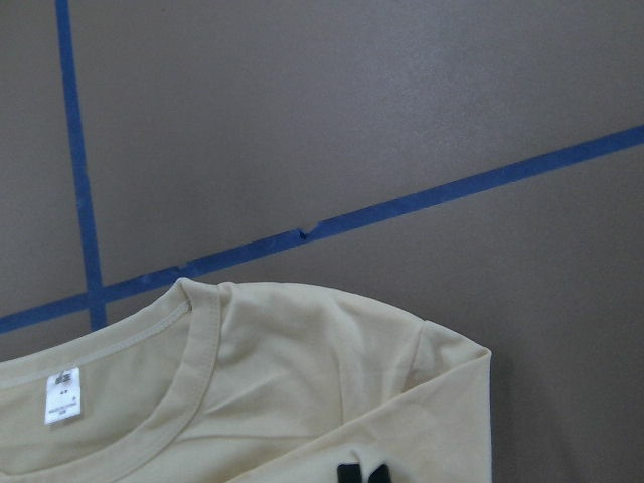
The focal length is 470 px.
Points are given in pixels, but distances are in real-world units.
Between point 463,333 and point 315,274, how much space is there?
83mm

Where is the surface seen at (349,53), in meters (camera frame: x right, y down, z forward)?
(0.016, -0.115, 0.288)

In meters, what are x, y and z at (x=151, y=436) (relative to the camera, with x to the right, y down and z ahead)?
(-0.090, 0.103, 0.244)

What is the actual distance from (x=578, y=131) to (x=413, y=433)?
7.14 inches

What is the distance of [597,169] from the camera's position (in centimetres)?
24.6

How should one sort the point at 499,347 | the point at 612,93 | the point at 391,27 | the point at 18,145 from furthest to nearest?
the point at 18,145 → the point at 391,27 → the point at 612,93 → the point at 499,347

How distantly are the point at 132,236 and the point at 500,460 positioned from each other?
233mm

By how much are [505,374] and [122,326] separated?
20.7cm

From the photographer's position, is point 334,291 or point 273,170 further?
point 273,170

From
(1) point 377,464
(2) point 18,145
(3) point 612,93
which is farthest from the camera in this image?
(2) point 18,145

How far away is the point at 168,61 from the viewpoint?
0.308 meters

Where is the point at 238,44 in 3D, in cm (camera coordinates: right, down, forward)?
(-5.5, -12.7, 30.3)

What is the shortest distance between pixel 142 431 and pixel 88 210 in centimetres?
13.7

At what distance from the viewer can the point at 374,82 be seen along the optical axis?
280 mm

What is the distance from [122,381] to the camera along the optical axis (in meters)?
0.256

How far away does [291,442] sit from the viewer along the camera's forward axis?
9.10 inches

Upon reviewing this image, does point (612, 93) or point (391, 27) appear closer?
point (612, 93)

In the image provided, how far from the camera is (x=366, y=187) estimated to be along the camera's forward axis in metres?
0.264

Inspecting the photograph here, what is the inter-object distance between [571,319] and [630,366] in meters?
0.033

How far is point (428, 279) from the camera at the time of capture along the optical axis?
246 mm

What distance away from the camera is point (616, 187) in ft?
0.794

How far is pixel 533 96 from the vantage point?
262 millimetres

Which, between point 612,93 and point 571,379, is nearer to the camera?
point 571,379
